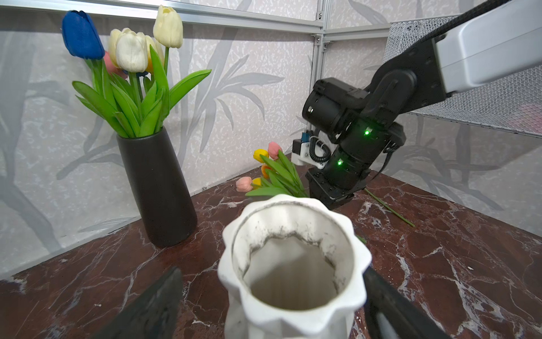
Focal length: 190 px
Prompt: If this were one lens of a stereo pair, which would show the smaller disparity between left and right images: the flower at (80, 34) or the black vase?
1. the black vase 2. the flower
Response: 1

Prompt: If a hook dragged the black vase horizontally until it reached the nearer side edge of the picture, would it move right or left?
1. left 2. right
Response: 1

Prompt: If this photo were rotated 180 degrees, would the black vase end up left of centre?
1. no 2. yes
Response: 1

Prompt: Stretching a string straight from the camera to each, which of the flower at (80, 34) or the black vase needs less string?
1. the black vase 2. the flower
Response: 2

